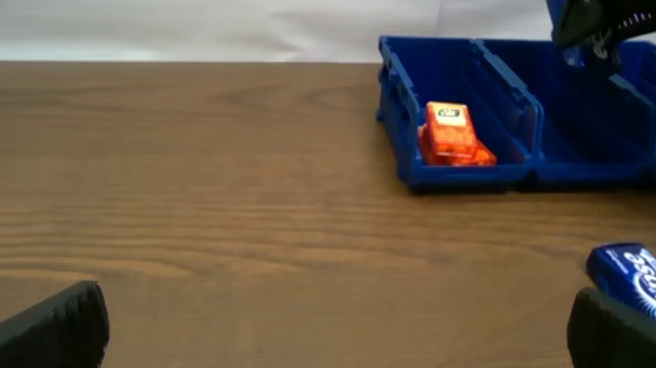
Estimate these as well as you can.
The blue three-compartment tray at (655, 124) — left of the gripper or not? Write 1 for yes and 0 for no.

0

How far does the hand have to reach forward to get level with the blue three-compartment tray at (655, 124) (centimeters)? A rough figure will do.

around 29 cm

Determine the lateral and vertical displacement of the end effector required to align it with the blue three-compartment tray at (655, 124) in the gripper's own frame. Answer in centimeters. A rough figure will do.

right 25 cm and down 9 cm

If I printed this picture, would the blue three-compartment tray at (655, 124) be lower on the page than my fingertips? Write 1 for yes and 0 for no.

0

